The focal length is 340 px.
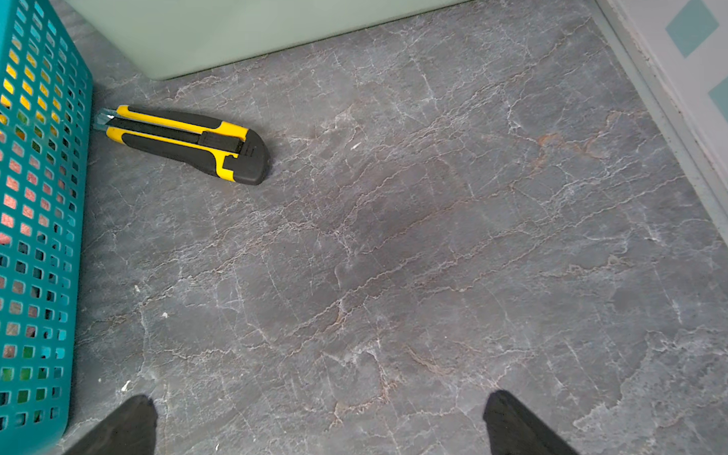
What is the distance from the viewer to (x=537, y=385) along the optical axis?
0.206m

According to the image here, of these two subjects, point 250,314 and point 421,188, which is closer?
point 250,314

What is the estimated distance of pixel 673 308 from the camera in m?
0.220

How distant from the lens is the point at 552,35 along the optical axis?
280mm

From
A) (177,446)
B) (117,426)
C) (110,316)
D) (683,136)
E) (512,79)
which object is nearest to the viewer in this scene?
(117,426)

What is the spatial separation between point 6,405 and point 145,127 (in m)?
0.188

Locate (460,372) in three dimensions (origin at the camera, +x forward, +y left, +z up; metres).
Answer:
(0.208, -0.054, -0.079)

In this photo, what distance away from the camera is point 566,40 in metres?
0.278

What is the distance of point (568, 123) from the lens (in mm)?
257

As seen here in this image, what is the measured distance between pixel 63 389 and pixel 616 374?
0.330 m

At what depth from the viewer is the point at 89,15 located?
0.199 m

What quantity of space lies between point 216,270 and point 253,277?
0.090ft

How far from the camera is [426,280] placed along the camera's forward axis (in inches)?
8.82

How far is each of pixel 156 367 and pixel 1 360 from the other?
0.258 feet

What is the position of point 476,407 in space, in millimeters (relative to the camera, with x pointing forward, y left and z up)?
(203, -62, -95)

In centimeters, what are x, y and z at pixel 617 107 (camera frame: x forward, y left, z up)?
(26.0, -17.1, 7.7)

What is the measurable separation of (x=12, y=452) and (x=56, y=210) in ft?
0.435

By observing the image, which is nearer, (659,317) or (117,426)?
(117,426)

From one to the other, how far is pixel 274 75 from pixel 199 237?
5.46 inches

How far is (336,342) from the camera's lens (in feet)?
0.697

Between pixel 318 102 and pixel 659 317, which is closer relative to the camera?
pixel 659 317

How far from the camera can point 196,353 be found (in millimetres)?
210

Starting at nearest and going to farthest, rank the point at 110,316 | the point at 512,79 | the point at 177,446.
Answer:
the point at 177,446, the point at 110,316, the point at 512,79
